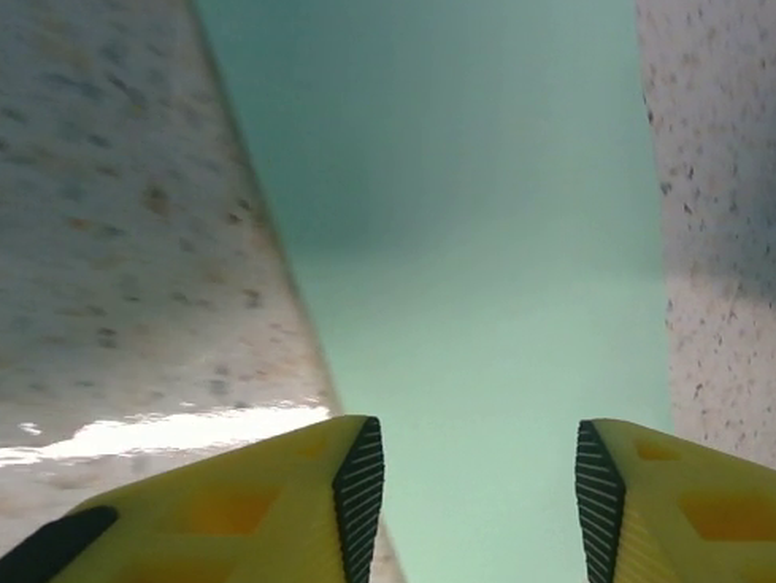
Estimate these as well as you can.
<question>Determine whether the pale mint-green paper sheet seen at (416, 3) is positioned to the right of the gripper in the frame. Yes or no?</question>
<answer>No</answer>
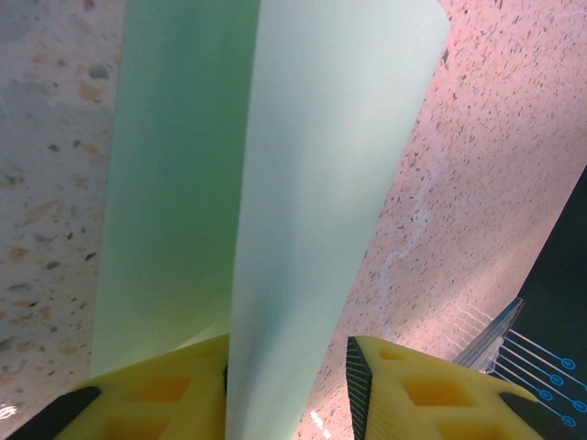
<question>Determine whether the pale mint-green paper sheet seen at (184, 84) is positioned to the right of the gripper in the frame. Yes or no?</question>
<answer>No</answer>
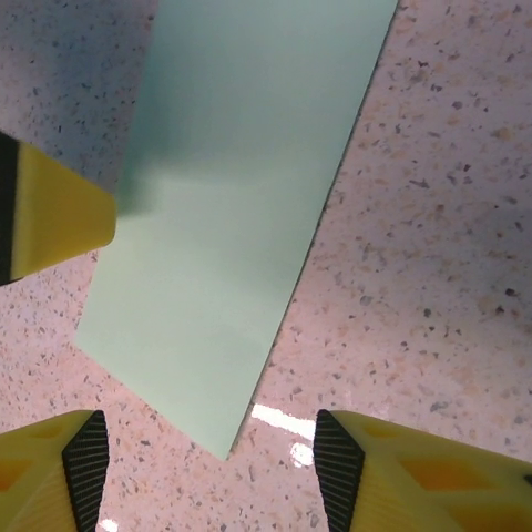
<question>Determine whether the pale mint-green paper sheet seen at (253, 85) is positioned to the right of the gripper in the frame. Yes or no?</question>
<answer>Yes</answer>
